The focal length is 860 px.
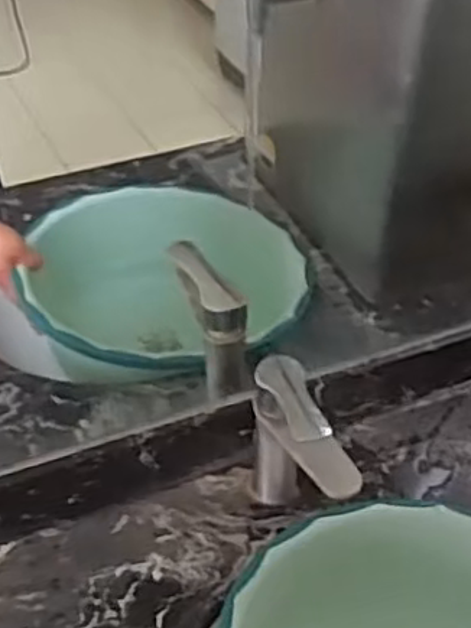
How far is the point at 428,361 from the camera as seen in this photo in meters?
0.95

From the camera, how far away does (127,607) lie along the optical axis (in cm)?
74.4

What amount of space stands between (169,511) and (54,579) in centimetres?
13.4

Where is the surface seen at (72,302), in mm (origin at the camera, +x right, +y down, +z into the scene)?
(-222, -11, 1189)

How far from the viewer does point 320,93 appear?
1.13 m

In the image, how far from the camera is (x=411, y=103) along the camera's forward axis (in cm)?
97.2

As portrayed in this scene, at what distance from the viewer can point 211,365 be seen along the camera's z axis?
88.8 centimetres

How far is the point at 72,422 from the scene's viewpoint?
3.034 ft

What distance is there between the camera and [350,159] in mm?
1091

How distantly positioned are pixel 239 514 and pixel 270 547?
0.07 m

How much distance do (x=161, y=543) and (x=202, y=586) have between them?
0.214 ft

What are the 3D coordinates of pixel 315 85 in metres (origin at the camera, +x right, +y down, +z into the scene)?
(0.100, -0.278, 1.136)

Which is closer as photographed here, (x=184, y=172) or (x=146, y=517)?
(x=146, y=517)

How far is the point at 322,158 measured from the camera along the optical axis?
1.16 meters

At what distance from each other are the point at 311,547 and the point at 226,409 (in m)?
0.16

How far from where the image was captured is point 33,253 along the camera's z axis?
1.11 meters

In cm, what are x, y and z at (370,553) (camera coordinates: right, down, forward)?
(13.0, 23.1, 79.8)

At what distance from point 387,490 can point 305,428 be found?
8.40 inches

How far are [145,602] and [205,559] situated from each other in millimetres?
74
